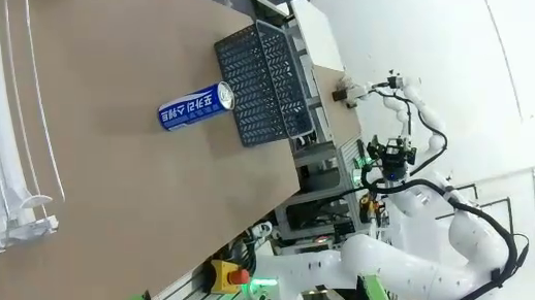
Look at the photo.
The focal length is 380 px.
<question>Give me the range from the camera to the dark grey basket at <256, 57>. Use mm.</question>
<answer>~826 mm</answer>
<question>Next: overall length of the can at <213, 100>. Use mm.</question>
<answer>~142 mm</answer>
<question>Looking at the picture, what's the actual width of the can at <213, 100>? Use mm.</question>
<answer>~48 mm</answer>
<question>How far is the can at <213, 100> from where the picture was taken? Use mm.</question>
<answer>~608 mm</answer>
